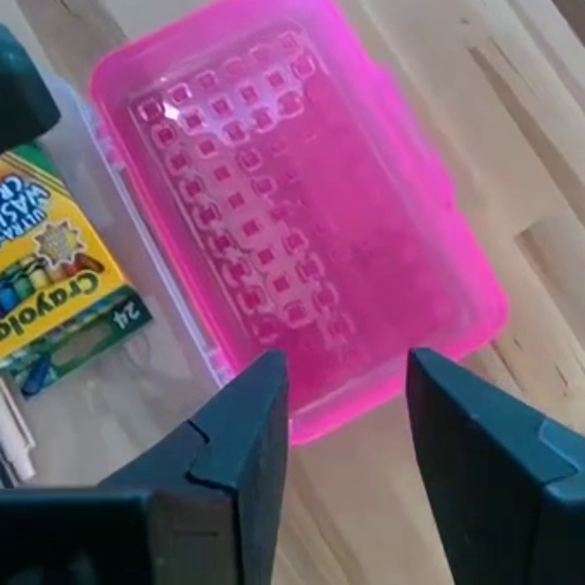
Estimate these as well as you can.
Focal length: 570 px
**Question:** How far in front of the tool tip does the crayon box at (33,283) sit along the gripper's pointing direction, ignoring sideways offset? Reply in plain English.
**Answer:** Around 14.1 cm to go.

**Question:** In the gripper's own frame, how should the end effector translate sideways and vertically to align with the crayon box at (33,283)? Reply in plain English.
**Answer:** Move the gripper 13.2 cm left and 3.7 cm down.

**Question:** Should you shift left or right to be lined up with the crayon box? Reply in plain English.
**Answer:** Left!

